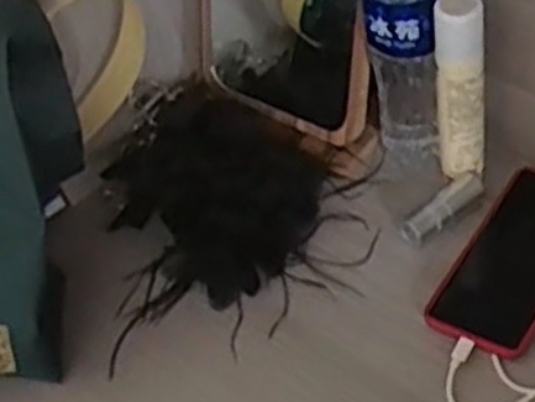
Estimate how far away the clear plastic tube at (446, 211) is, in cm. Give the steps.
Edge pixels: (405, 239), (480, 176)
Actual size ≈ 7.6 cm
Apparent size = √((480 − 405)² + (239 − 176)²) = 98 px
Focal length ≈ 920 px
Distance = focal length × actual size / apparent size = 920 × 7.6 / 98 = 71.3 cm
